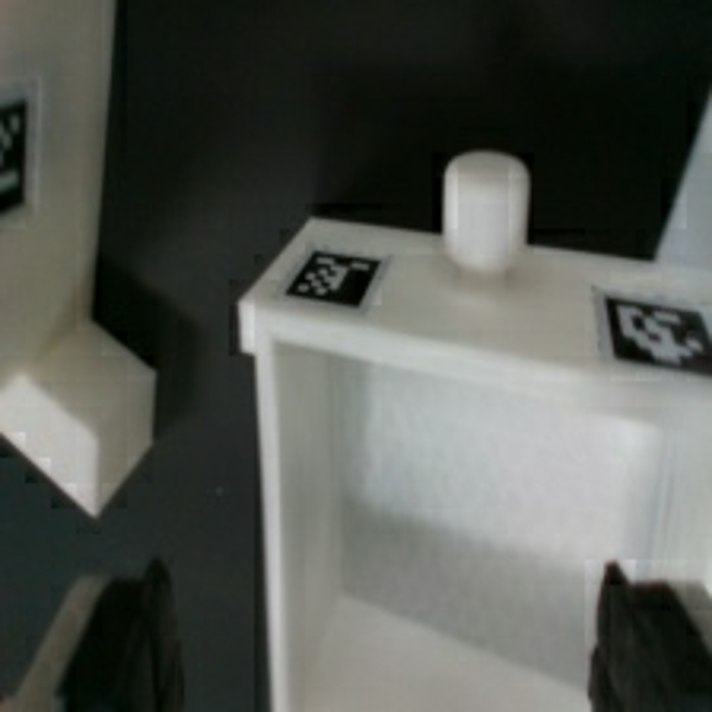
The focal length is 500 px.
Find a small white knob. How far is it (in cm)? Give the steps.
Position in the image: (484, 192)
Edges: (446, 214), (526, 214)
Size in pixels = 526 - 446 = 80 px
Actual size ≈ 1.8 cm
Distance = focal length × actual size / size in pixels = 500 × 1.8 / 80 = 11.2 cm
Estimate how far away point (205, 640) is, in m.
0.225
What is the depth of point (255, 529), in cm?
20.0
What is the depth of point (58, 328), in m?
0.190
